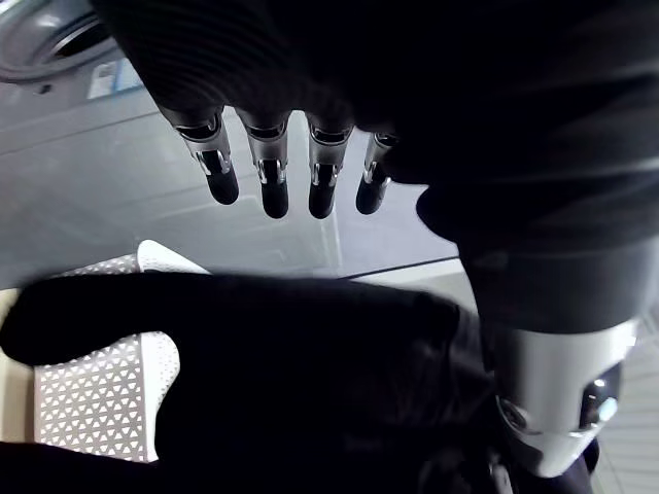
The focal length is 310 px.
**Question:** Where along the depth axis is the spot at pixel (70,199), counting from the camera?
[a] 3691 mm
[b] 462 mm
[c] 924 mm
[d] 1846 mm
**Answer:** [b]

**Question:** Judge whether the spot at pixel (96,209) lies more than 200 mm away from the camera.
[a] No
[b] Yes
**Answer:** [b]

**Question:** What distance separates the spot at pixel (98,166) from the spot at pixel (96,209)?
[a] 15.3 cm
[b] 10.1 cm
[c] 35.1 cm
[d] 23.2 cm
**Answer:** [b]

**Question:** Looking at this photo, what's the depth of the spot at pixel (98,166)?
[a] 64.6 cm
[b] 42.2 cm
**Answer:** [b]

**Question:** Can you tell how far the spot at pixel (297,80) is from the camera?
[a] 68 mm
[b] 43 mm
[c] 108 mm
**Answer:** [a]

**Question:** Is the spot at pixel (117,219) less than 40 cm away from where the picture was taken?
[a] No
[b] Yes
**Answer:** [a]

